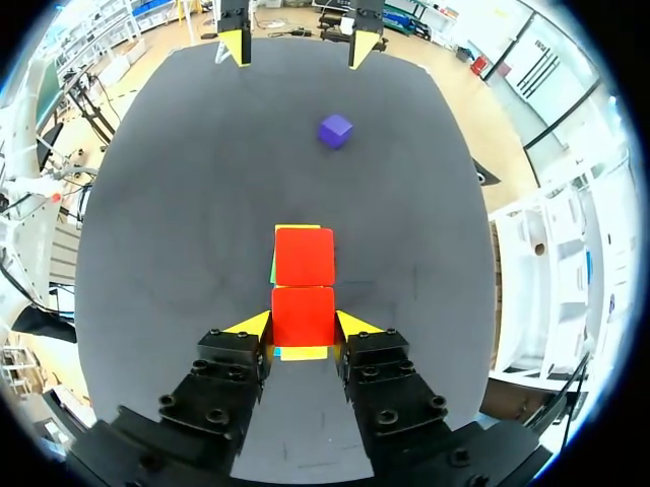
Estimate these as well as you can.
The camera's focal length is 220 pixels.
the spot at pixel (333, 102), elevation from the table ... 0 inches.
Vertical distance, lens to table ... 9 inches.
